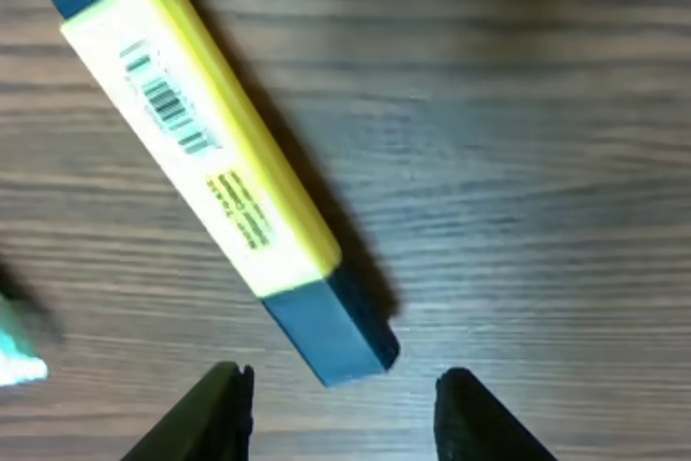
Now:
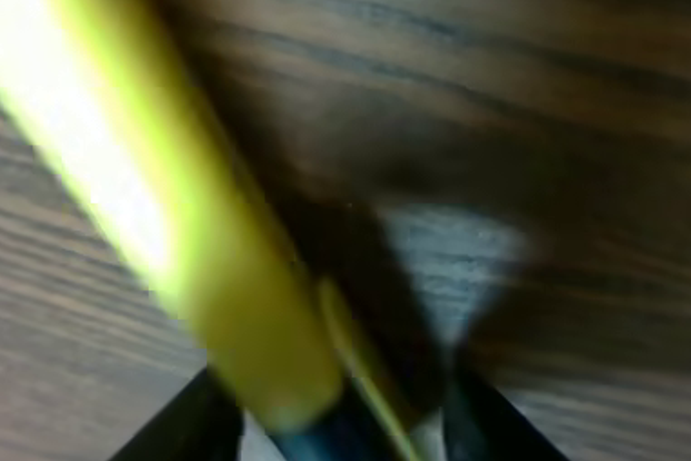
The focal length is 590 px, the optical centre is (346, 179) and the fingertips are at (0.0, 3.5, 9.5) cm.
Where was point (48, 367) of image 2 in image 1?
[158, 342]
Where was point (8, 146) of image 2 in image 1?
[111, 192]
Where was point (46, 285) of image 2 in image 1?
[146, 281]
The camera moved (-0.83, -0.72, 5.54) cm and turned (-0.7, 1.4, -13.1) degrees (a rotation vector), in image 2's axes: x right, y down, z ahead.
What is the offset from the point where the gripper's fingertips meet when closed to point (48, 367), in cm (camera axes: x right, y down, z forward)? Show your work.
Match in image 1: (158, 342)
Lens distortion: small
Without the rotation = (158, 342) rotated by (0.7, -1.4, 13.1) degrees = (111, 287)
Parallax in y = 287 - 367 = -80 px
Pixels from centre = 287 - 179 = 108 px
Depth = (focal length × move down - pixels from centre × move ahead) / parallax = (590 × (-0.72) - 108 × 5.54) / (-80) = (-424.8 - 598.32) / (-80) = -1023.12 / (-80) = 12.8 cm
Right of the camera = (x - centre x) × depth / focal length = (48 - 346) × 12.8 / 590 = -6.5 cm
Down from the camera = (y - centre y) × depth / focal length = (367 - 179) × 12.8 / 590 = 4.1 cm
Offset = (right, down, depth) - fingertips = (-6.5, 4.1, 12.8) - (0.0, 3.5, 9.5) = (-6.5, 0.6, 3.3) cm
Between the fingers? no
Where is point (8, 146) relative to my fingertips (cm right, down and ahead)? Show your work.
Match in image 1: (111, 192)
Lens distortion: small
Without the rotation = (111, 192) rotated by (0.7, -1.4, 13.1) degrees = (98, 129)
Parallax in x = 98 - 8 = 90 px
Pixels from centre = 98 - 346 = -248 px
Depth = (focal length × move right - pixels from centre × move ahead) / parallax = (590 × (-0.83) - (-248) × 5.54) / 90 = (-489.7 - (-1373.92)) / 90 = 884.22 / 90 = 9.8 cm
Right of the camera = (x - centre x) × depth / focal length = (8 - 346) × 9.8 / 590 = -5.6 cm
Down from the camera = (y - centre y) × depth / focal length = (146 - 179) × 9.8 / 590 = -0.5 cm
Offset = (right, down, depth) - fingertips = (-5.6, -0.5, 9.8) - (0.0, 3.5, 9.5) = (-5.6, -4.0, 0.3) cm
Between the fingers? no
